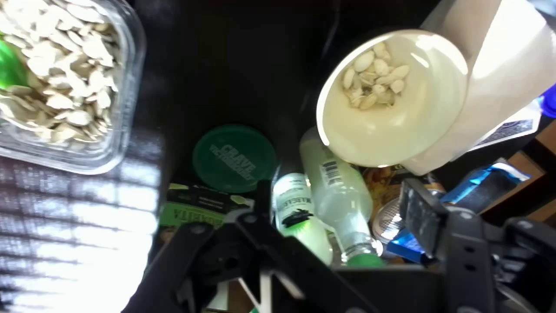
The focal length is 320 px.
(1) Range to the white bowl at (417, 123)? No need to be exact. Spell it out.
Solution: Twenty-seven centimetres
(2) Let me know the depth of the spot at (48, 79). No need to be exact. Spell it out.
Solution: Twenty-two centimetres
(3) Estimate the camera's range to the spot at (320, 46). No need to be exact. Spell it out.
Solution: Twenty-eight centimetres
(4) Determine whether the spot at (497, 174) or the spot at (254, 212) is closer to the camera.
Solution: The spot at (254, 212)
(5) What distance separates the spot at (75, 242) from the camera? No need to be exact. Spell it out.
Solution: Forty centimetres
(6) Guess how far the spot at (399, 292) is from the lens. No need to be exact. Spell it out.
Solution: Nine centimetres
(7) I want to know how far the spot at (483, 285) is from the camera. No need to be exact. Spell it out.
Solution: Eight centimetres
